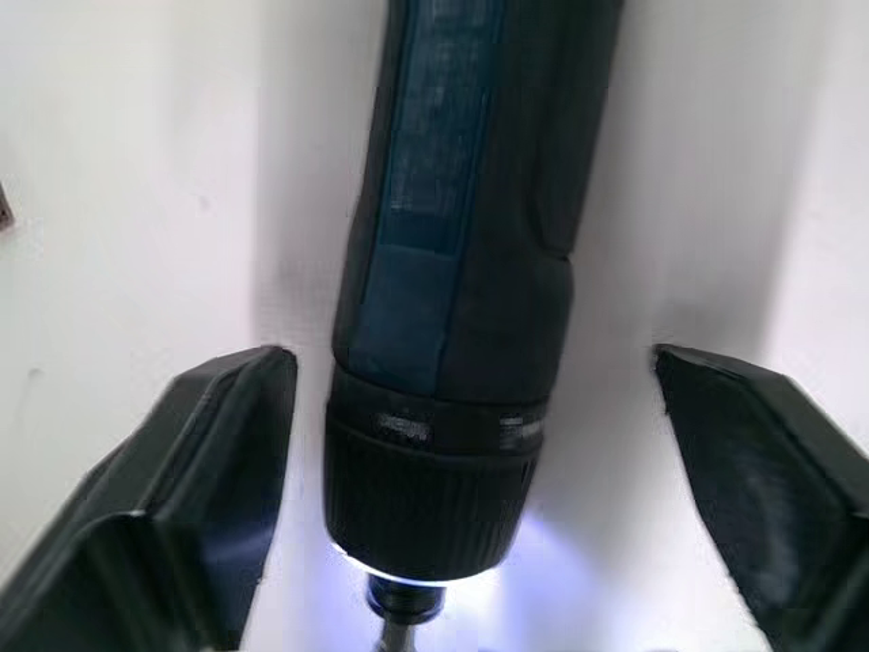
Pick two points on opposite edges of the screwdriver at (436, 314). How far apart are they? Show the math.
Physical span ≈ 3.8 cm
Endpoints: (339, 298), (564, 336)
Span in pixels = √((564 − 339)² + (336 − 298)²) = 228 px
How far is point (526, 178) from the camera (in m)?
0.078
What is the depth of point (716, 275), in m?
0.098
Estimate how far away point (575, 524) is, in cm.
10.6
